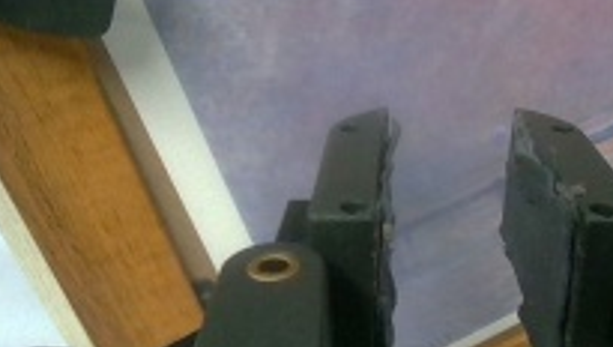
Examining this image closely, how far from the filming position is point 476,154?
0.519ft

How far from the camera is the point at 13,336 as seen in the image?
265mm

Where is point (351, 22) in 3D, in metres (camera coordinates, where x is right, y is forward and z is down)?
(0.010, 0.138, -0.032)

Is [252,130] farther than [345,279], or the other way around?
[252,130]

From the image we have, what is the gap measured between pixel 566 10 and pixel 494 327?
0.297 ft

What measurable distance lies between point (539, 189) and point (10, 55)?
99 millimetres

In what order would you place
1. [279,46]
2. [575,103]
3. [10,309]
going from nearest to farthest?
[279,46]
[575,103]
[10,309]

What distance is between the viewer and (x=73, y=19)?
0.113 meters

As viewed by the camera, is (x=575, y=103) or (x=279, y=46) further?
(x=575, y=103)

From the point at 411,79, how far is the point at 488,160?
0.032 meters

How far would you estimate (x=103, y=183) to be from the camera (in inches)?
5.54

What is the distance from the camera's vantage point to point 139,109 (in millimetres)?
138

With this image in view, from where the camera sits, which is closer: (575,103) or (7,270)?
(575,103)

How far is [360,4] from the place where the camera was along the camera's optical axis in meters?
0.139

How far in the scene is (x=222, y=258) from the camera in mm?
149

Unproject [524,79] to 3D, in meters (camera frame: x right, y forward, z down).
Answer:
(0.054, 0.154, -0.023)

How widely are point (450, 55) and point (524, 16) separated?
2.1cm

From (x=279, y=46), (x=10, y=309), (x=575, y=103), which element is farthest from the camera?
(x=10, y=309)

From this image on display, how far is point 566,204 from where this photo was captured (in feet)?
0.253

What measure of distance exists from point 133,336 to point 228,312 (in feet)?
0.286

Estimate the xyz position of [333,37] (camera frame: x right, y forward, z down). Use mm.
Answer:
(6, 133, -28)

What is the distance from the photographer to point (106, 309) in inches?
5.46
